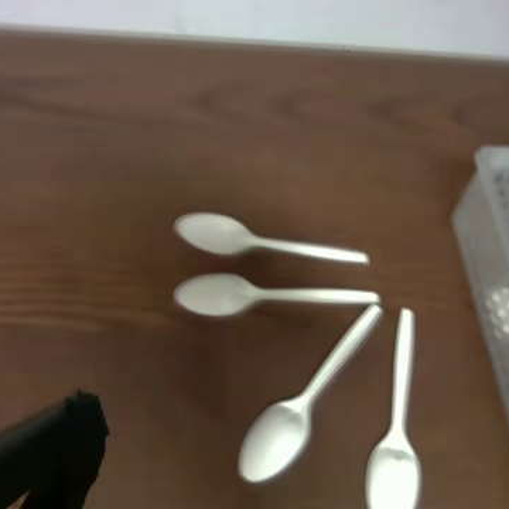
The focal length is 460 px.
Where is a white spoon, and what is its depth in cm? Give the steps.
Pixel: (277, 436)
Edges: (248, 481), (352, 325)
Size in pixels = √((352 - 248)² + (481 - 325)²) = 187 px
True size ≈ 14.2 cm
Depth = focal length · true size / size in pixels = 460 · 14.2 / 187 = 34.9 cm
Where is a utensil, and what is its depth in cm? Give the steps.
Pixel: (215, 294)
Edges: (174, 294), (376, 294)
Size in pixels = 376 - 174 = 202 px
True size ≈ 17.1 cm
Depth = focal length · true size / size in pixels = 460 · 17.1 / 202 = 38.9 cm
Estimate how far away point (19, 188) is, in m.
0.400
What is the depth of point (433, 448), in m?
0.349
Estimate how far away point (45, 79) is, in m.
0.463
